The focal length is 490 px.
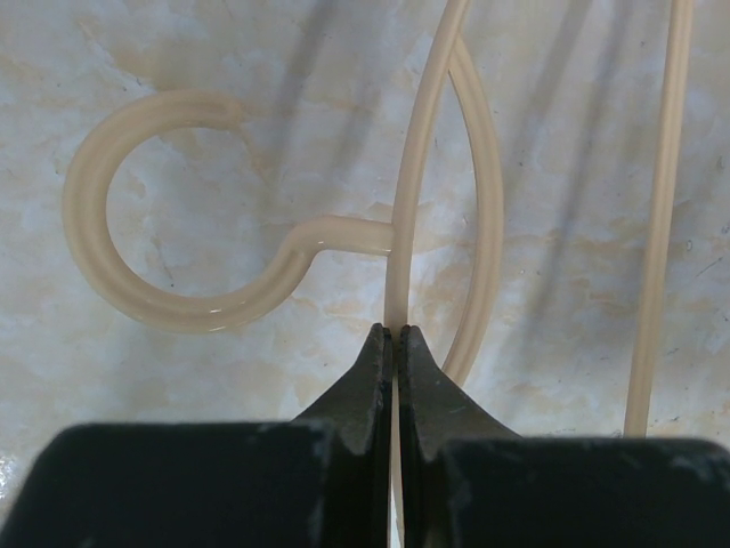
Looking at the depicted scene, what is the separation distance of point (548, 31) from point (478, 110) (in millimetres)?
47

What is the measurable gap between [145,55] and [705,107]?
268 millimetres

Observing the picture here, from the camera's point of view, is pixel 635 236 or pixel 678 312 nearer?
pixel 635 236

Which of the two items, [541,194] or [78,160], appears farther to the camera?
[541,194]

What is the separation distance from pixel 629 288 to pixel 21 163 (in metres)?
0.30

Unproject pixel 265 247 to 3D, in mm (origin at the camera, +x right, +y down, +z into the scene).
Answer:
(-47, -13, 236)

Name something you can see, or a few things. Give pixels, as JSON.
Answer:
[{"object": "beige hanger", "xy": [96, 234]}]

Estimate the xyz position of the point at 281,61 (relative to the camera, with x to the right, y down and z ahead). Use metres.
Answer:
(-0.035, -0.090, 0.211)

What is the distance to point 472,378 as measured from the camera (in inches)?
10.91

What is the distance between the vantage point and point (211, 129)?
21.7 centimetres

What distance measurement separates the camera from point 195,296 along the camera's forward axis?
24.0 centimetres

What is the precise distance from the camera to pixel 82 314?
236mm

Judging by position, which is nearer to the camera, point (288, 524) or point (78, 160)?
point (288, 524)

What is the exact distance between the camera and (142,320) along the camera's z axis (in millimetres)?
240

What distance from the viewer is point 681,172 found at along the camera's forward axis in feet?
0.83

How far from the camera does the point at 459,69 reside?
0.22 meters

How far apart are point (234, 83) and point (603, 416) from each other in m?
0.28

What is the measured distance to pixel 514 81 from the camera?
0.741ft
